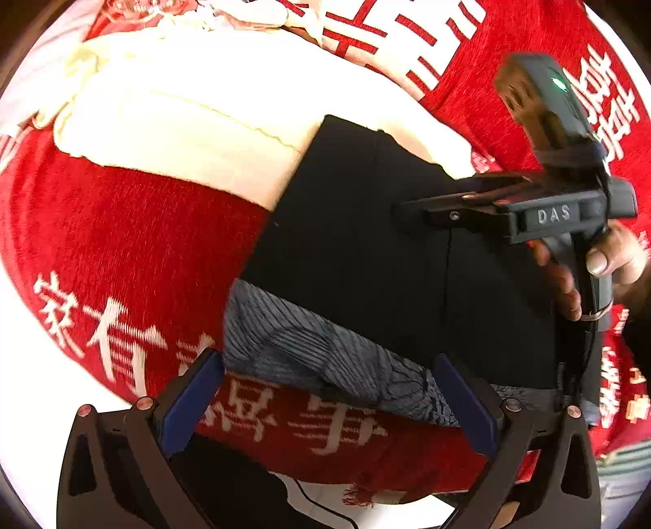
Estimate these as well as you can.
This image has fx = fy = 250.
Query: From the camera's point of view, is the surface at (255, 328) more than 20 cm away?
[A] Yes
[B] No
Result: B
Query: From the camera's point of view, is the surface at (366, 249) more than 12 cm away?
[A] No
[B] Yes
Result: B
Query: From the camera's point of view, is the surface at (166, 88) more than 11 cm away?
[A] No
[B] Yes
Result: B
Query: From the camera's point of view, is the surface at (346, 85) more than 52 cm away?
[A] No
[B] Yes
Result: A
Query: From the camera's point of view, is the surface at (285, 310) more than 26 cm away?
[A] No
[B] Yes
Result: A
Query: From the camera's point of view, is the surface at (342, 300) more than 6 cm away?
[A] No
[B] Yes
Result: B
